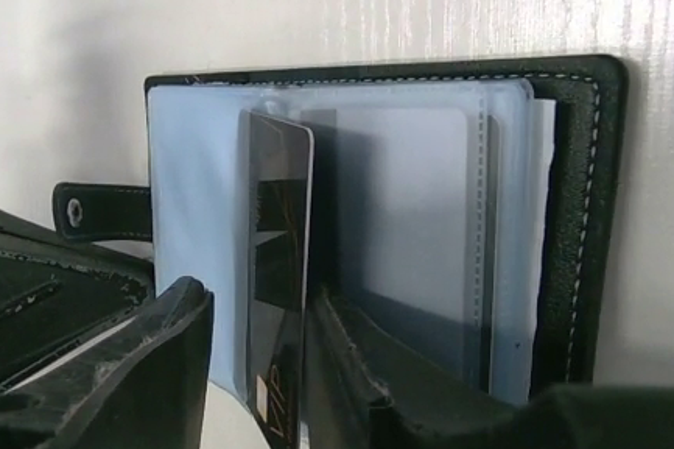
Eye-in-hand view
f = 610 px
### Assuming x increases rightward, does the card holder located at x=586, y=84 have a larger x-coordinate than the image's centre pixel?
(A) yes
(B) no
A

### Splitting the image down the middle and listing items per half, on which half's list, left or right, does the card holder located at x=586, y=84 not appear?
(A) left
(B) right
A

